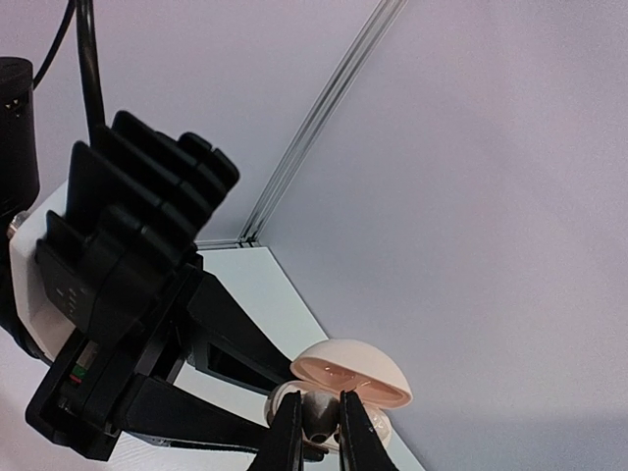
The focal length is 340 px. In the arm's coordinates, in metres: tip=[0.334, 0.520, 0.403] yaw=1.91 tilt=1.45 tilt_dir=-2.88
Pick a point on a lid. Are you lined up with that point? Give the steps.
Lid: at (337, 363)
Going straight down, the gripper lands at: (319, 407)
Error right in the picture ≈ 0.004 m
Error up in the picture ≈ 0.015 m
Picture right, in the arm's axes = (cos(yaw), sin(yaw)) = (cos(1.91), sin(1.91)) = (-0.333, 0.943)
Picture up, in the arm's axes = (-sin(yaw), cos(yaw)) = (-0.943, -0.333)
Move = error right × picture right + error up × picture up = 0.004 × (-0.333, 0.943) + 0.015 × (-0.943, -0.333) = (-0.015, -0.001) m
Goal = tip + move = (0.334, 0.520) + (-0.015, -0.001) = (0.319, 0.519) m
Distance to move = √((-0.015)² + (-0.001)²) = 0.015 m
Lined up (within 0.02 m)? 0.015 < 0.02, so yes
